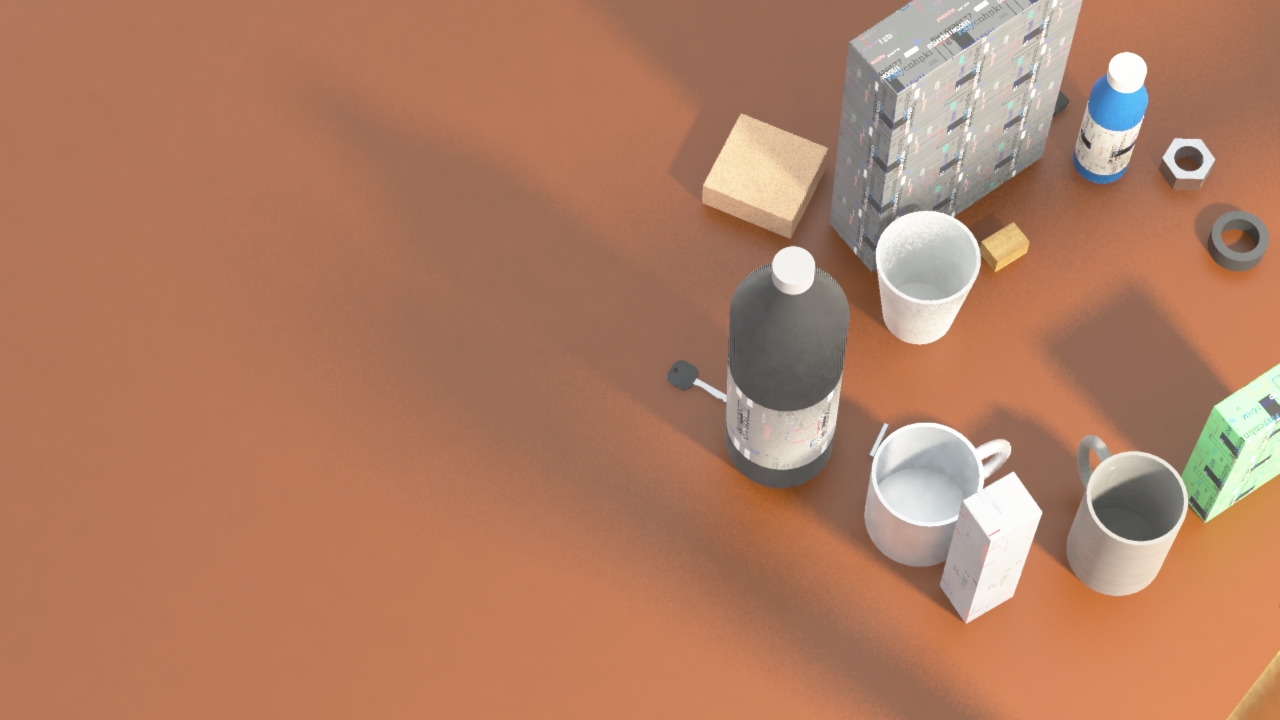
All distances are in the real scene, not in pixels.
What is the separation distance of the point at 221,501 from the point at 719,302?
44.2 cm

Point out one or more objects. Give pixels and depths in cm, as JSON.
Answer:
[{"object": "nut", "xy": [1192, 153], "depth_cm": 215.8}]

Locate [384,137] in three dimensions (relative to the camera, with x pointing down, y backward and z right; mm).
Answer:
(-193, -2190, -221)

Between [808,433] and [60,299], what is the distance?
2.136ft

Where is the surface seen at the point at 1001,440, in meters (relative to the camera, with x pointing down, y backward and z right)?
(0.063, -1.982, 0.283)

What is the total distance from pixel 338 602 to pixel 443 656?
96mm

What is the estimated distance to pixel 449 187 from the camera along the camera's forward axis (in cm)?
216.8

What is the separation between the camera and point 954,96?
6.350 ft

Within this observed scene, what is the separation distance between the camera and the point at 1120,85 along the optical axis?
6.663 feet

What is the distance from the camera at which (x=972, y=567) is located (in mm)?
1902

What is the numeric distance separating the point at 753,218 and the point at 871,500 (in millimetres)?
294

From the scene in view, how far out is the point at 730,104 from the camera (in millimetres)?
2197

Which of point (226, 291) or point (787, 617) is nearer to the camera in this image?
point (787, 617)

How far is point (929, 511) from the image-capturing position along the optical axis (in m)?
2.031

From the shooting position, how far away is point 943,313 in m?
2.030

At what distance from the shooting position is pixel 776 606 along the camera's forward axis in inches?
78.91

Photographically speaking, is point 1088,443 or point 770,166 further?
point 770,166
